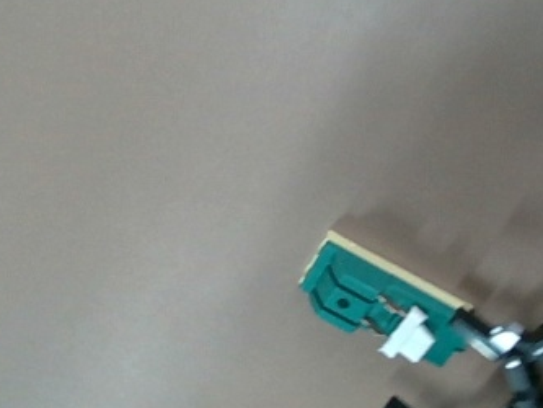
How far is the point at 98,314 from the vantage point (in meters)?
0.54

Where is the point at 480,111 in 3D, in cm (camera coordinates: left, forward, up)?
(-13.4, 40.6, 5.9)

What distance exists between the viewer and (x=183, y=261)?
49.8cm

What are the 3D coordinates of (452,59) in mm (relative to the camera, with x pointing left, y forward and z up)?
(-113, 397, 90)

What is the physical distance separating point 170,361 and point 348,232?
202mm

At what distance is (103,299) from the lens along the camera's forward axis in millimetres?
531

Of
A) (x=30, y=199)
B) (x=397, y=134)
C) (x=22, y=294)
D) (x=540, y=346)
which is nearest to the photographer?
(x=540, y=346)

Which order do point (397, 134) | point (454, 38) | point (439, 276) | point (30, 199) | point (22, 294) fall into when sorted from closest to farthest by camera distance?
point (454, 38)
point (397, 134)
point (439, 276)
point (30, 199)
point (22, 294)

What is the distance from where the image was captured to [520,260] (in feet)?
1.44

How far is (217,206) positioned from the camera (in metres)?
0.47

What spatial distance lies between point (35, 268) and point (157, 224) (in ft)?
0.42

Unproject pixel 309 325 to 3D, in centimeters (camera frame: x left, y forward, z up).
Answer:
(-3.0, 49.7, -9.6)

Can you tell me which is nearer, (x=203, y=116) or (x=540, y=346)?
(x=540, y=346)

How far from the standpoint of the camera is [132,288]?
1.703 feet

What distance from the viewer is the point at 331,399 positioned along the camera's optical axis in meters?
0.52

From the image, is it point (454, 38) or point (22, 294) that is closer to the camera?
point (454, 38)

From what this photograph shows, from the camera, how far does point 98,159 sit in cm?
47.8

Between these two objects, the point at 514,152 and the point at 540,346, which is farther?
the point at 514,152

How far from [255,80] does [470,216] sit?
17.4 centimetres

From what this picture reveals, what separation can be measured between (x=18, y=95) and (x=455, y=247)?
1.114 feet

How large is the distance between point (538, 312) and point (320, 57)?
23.8 cm

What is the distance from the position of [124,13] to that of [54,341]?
0.30 metres

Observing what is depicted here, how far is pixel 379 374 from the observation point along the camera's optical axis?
0.50m
